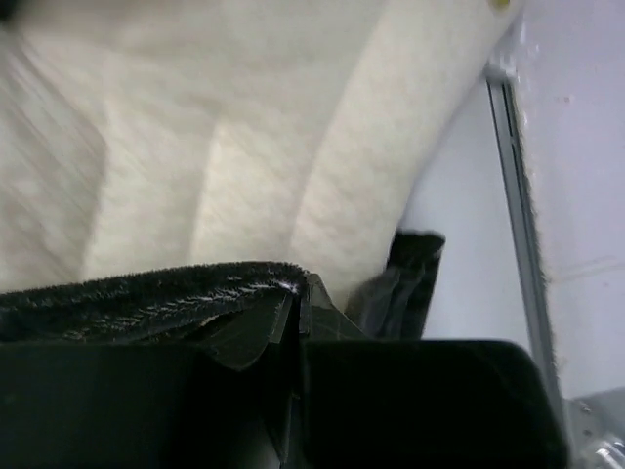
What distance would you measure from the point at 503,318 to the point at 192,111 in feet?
1.06

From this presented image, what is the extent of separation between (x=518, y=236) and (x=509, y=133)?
9.2 cm

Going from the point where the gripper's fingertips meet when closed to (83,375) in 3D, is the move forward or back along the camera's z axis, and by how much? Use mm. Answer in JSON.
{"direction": "back", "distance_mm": 118}

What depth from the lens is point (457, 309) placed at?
352 mm

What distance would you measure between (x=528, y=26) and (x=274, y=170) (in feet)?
0.83

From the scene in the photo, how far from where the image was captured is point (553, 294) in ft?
1.13

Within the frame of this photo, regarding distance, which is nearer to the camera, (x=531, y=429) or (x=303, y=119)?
(x=531, y=429)

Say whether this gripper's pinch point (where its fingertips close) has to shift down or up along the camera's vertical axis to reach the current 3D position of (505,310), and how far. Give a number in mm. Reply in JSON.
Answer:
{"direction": "down", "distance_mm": 51}

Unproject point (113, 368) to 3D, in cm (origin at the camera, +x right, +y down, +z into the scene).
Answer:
(-1.7, 1.1, 3.2)

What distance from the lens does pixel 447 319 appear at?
1.158 ft

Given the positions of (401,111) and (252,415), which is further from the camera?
(401,111)

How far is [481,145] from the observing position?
330 mm

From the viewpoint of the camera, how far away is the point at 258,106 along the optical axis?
25.8cm

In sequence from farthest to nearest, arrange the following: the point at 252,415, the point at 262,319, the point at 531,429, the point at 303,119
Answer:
the point at 303,119 → the point at 262,319 → the point at 252,415 → the point at 531,429

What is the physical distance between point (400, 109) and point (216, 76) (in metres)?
0.13

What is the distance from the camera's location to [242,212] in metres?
0.26

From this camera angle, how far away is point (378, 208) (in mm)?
271

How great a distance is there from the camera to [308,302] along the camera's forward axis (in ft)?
0.36

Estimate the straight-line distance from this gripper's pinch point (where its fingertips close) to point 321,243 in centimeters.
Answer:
11.4

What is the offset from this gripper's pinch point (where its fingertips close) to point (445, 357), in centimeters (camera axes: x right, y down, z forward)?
(1.7, -0.6, -11.7)

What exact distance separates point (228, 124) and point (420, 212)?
7.20 inches

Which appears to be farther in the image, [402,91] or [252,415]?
[402,91]

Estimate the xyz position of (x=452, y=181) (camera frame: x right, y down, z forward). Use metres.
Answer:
(0.126, -0.051, 0.337)

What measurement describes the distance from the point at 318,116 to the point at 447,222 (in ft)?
0.53

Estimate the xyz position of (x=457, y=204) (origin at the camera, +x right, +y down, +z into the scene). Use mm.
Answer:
(132, -30, 340)

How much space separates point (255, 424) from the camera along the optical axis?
0.07m

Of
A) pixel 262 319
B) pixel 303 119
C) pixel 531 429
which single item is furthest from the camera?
pixel 303 119
